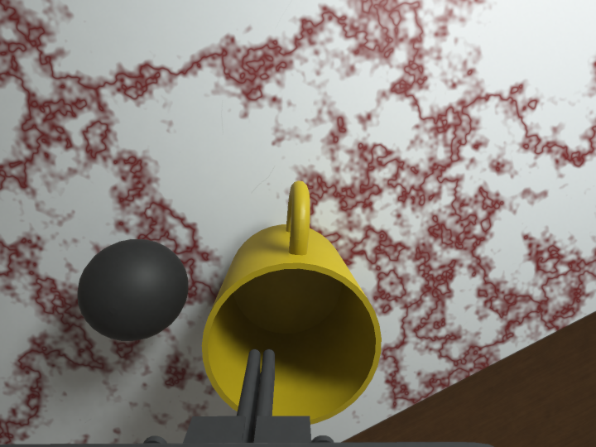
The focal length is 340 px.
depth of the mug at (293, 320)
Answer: 27 centimetres
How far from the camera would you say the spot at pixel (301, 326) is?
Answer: 27 centimetres
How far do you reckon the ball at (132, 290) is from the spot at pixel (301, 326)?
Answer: 13 centimetres
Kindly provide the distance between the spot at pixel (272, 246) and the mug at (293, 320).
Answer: 10 centimetres
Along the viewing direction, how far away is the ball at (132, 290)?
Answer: 20 centimetres
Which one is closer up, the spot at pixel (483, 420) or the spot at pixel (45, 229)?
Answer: the spot at pixel (45, 229)
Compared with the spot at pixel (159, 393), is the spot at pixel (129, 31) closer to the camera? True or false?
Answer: true
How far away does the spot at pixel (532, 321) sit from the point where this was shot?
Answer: 29 centimetres
